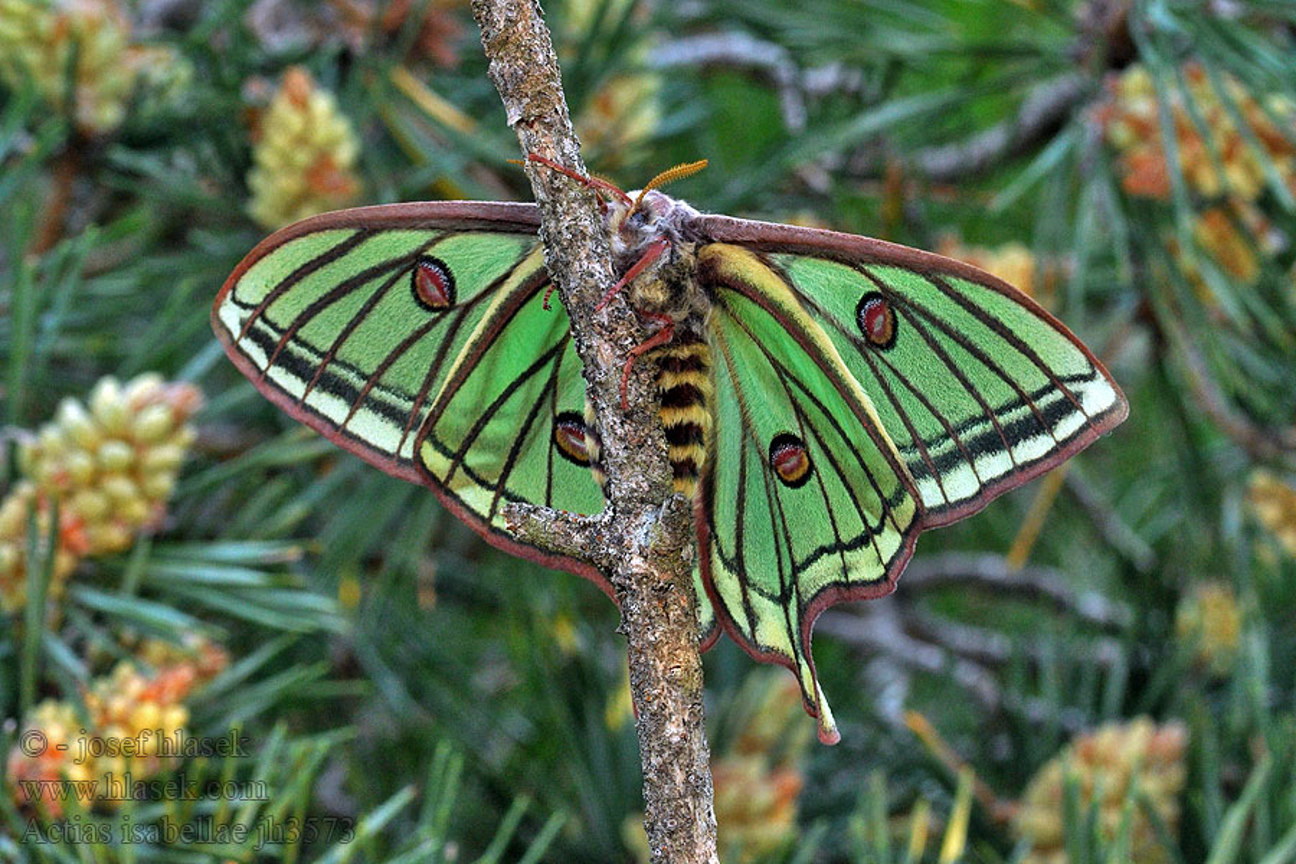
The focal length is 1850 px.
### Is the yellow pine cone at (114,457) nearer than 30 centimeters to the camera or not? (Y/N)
Y

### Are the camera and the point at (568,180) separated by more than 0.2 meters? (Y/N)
N

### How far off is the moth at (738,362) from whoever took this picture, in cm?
17.6 centimeters

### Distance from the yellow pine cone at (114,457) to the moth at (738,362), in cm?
7.1 centimeters

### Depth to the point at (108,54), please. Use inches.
9.3 inches

